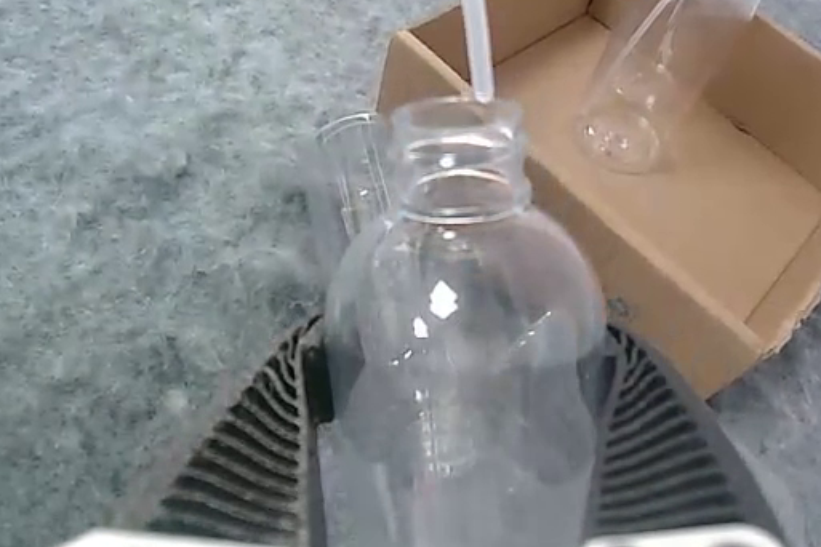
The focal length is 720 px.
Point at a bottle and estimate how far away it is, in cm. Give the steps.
Position in the image: (466, 303)
Edges: (325, 333), (604, 333)
Apparent size = 604 - 325 = 279 px
True size: about 4.5 cm
Distance from the camera = focal length * true size / apparent size = 720 * 4.5 / 279 = 11.6 cm
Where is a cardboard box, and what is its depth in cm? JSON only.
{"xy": [716, 251], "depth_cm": 29.4}
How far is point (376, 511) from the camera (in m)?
0.118
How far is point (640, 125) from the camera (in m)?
0.318
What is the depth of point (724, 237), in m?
0.301
